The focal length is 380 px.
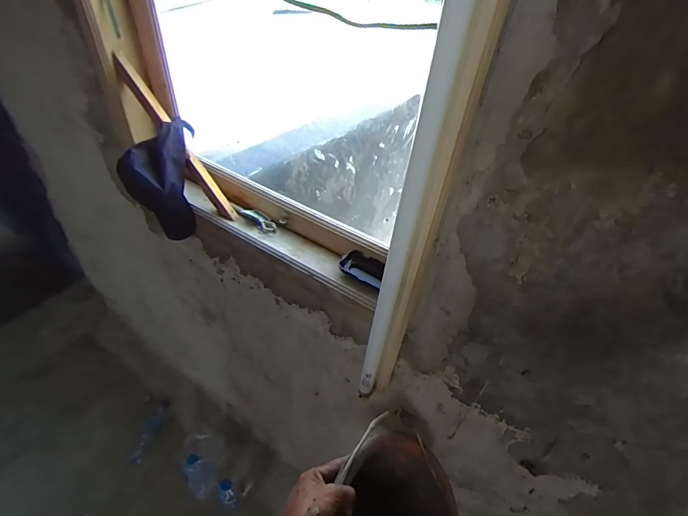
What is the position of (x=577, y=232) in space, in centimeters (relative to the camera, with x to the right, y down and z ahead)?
(24.7, -2.7, 40.2)

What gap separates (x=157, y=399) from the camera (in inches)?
59.51

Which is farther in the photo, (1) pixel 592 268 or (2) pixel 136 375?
(2) pixel 136 375

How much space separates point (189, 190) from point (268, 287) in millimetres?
270

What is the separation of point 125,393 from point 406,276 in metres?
1.490

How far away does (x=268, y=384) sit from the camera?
3.584 feet

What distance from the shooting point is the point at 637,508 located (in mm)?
546

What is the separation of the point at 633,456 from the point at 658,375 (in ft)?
0.489

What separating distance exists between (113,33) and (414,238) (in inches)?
26.83

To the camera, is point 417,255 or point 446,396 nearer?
point 417,255

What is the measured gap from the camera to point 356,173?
25.65 inches

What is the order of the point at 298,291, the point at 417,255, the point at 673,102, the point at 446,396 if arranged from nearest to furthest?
1. the point at 673,102
2. the point at 417,255
3. the point at 446,396
4. the point at 298,291

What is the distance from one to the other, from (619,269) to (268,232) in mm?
603

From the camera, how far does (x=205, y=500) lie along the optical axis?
1275mm

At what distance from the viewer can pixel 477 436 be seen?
67.2 centimetres

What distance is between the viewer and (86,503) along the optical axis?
1.250m

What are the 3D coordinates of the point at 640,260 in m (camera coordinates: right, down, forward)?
(0.298, 0.002, 0.382)

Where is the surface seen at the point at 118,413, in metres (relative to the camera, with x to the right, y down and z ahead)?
(-0.869, 0.601, 1.472)

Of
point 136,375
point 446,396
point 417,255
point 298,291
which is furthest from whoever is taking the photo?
point 136,375

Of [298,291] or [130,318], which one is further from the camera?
[130,318]

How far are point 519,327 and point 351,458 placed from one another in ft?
0.976

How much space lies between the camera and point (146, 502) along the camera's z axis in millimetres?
1255

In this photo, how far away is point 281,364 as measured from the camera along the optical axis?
966 millimetres
